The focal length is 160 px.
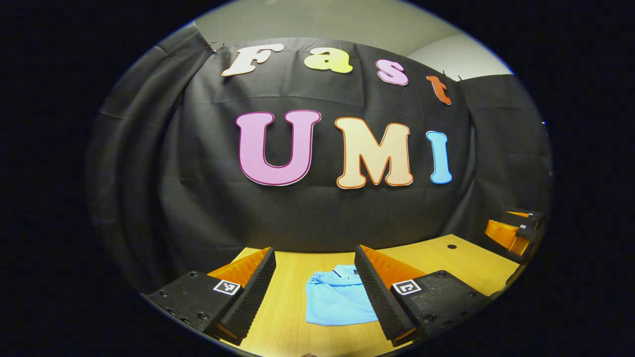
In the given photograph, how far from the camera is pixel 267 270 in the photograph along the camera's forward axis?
105 mm

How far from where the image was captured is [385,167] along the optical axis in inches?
21.43

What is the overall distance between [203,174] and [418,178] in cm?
86.4

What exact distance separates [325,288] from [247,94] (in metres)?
0.814

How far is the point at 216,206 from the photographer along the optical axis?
0.524 metres

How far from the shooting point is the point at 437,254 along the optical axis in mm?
442

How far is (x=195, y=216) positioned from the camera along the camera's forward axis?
50.0cm

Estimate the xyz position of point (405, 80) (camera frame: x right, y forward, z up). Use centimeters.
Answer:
(43.9, 54.2, 57.6)

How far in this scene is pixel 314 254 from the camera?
570mm

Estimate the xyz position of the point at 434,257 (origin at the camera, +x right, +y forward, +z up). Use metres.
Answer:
(0.471, 0.432, -0.344)

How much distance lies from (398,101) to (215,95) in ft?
2.631

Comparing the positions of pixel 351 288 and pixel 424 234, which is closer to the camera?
pixel 351 288

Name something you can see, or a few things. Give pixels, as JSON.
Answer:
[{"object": "wooden table", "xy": [292, 317]}, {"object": "light blue polo shirt", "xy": [336, 302]}]

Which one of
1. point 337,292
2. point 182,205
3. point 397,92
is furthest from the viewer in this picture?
point 397,92

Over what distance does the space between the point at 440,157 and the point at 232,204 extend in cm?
90.7

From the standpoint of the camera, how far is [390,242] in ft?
1.909

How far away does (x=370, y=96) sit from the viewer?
53.6 centimetres
